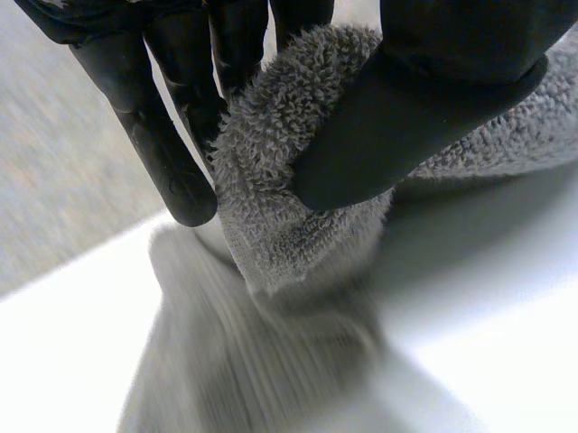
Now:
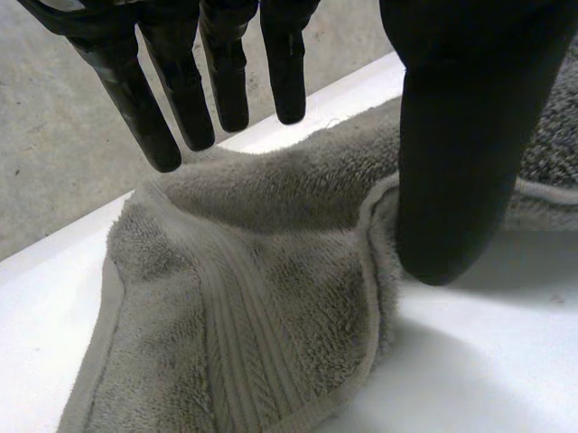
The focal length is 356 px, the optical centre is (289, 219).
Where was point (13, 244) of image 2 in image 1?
[101, 236]
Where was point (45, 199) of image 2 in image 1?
[128, 196]
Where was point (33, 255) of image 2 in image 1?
[116, 249]
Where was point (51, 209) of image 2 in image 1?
[133, 206]
